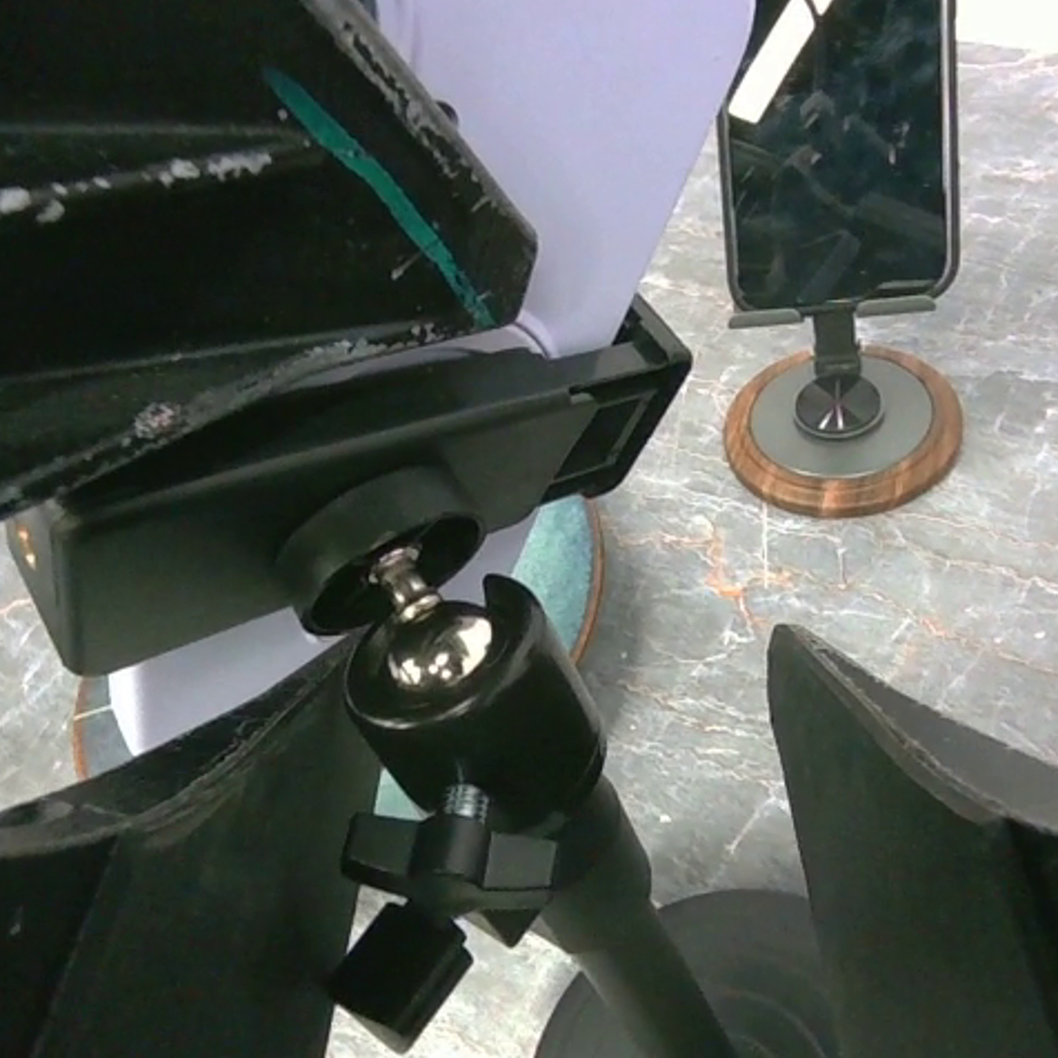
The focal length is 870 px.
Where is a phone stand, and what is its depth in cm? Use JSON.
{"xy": [843, 430], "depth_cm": 34.0}
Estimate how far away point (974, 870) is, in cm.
7.2
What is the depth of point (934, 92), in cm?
26.8
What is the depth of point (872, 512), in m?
0.33
